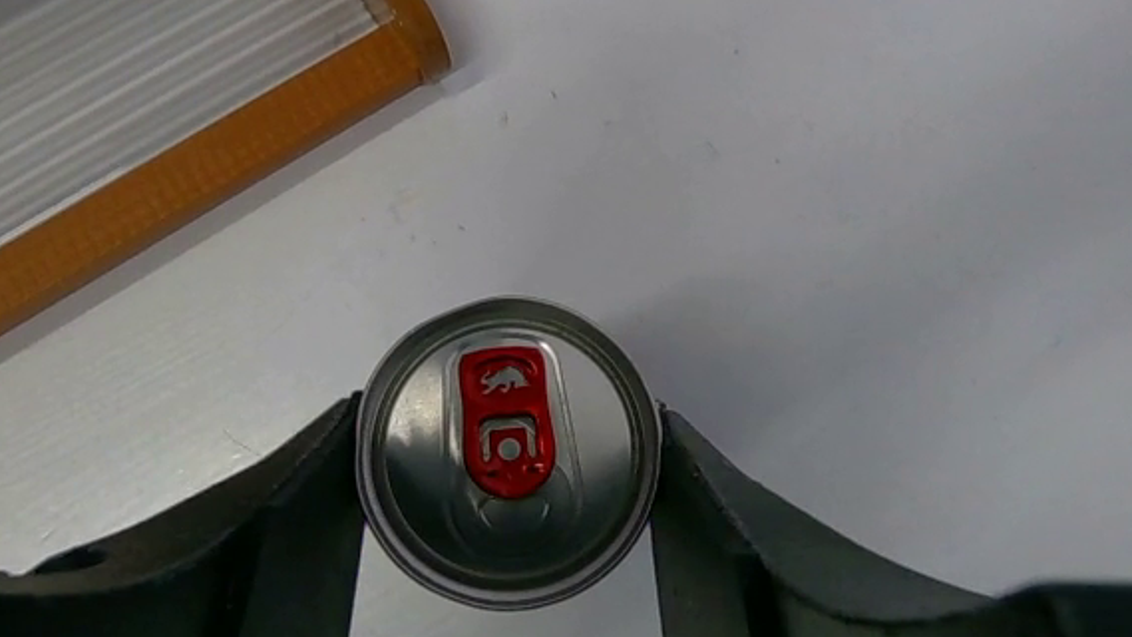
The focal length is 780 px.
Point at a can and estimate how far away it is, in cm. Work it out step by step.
Pixel: (508, 426)
Endpoints: (508, 297), (508, 608)
Size in pixels = 608 - 297 = 311 px
True size: about 5.1 cm
Distance from the camera = focal length * true size / size in pixels = 780 * 5.1 / 311 = 12.8 cm
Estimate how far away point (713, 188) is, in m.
0.275
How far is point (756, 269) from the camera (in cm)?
27.1
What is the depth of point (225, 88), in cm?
26.9
